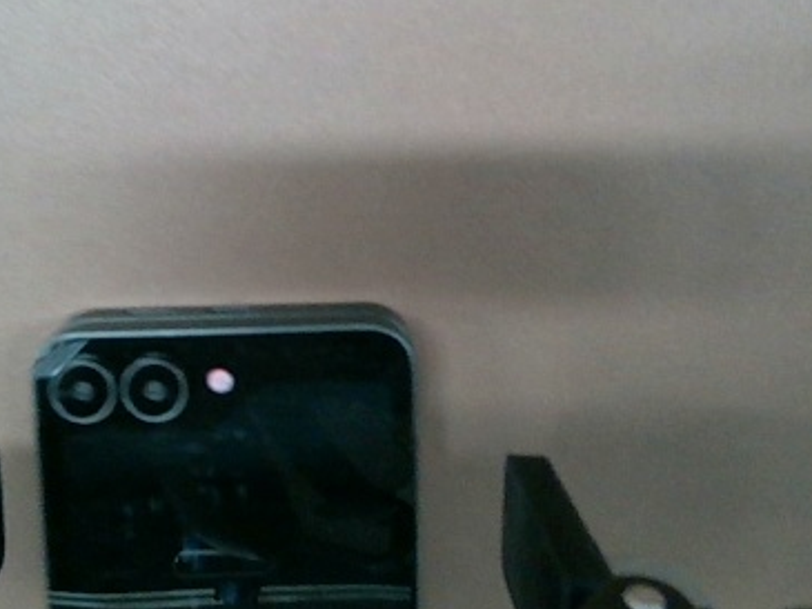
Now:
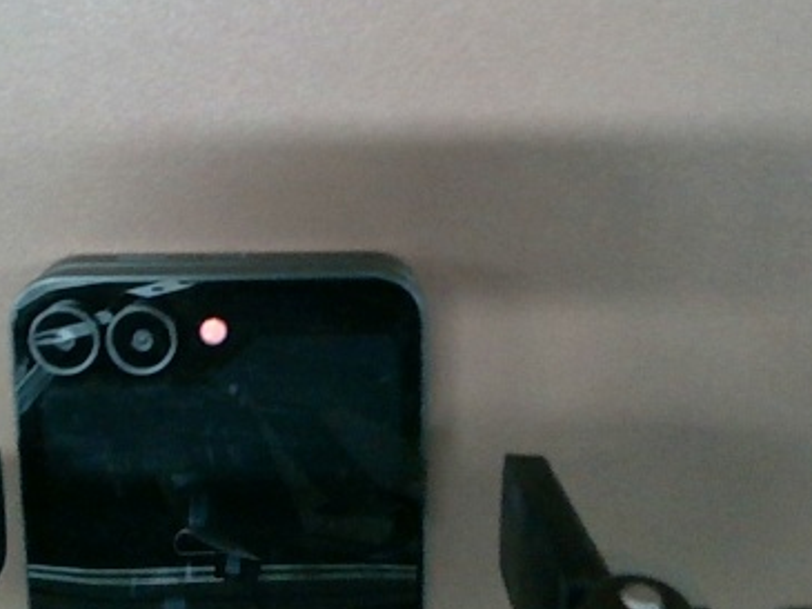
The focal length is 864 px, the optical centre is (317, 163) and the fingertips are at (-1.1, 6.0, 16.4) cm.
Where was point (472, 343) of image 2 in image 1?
[468, 347]
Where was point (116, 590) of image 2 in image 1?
out of view
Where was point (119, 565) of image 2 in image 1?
[130, 590]
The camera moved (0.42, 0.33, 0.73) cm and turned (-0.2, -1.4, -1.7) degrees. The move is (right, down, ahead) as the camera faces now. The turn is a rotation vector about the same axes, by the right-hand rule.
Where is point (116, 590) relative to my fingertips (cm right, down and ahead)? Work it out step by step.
Same point in image 1: out of view, so can't triangulate
Estimated depth ≈ 15.2 cm
Right of the camera = (x − centre x) × depth / focal length = (116 − 317) × 15.2 / 864 = -3.5 cm
Down from the camera = (y − centre y) × depth / focal length = (590 − 163) × 15.2 / 864 = 7.5 cm
Offset = (right, down, depth) − fingertips = (-3.5, 7.5, 15.2) − (-1.1, 6.0, 16.4) = (-2.4, 1.5, -1.2) cm
Would the fingertips close on that exact spot? maybe
